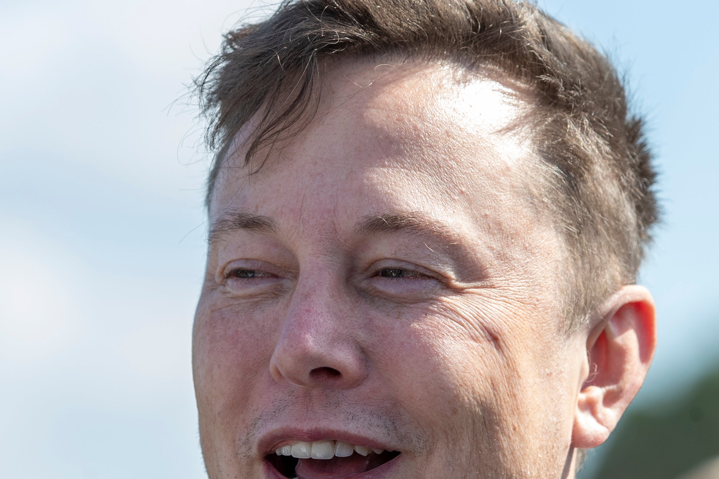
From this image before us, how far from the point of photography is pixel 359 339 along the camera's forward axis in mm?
2252

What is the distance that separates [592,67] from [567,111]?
23 cm

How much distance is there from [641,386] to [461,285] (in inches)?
26.1

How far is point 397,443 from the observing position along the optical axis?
87.0 inches

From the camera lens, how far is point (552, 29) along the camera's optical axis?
9.38 ft

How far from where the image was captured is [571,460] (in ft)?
8.71

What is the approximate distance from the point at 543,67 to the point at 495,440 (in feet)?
2.74

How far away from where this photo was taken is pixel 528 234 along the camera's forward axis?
2.50m

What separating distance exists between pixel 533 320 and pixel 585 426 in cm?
33

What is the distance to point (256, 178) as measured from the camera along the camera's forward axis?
2451 millimetres

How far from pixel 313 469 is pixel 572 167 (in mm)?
855

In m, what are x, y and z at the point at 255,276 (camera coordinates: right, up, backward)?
(-0.19, -0.07, -2.42)

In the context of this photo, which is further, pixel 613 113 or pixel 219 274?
pixel 613 113

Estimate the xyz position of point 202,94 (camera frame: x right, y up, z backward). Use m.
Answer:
(-0.34, 0.31, -2.87)

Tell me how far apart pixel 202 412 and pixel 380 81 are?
2.32ft

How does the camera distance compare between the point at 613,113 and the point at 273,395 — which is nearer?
the point at 273,395

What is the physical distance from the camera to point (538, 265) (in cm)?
250

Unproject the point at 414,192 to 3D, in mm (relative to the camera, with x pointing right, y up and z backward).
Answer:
(100, 85, -2358)

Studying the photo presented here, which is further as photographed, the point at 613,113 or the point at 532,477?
the point at 613,113

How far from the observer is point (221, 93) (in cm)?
272

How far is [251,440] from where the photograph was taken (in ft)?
7.51
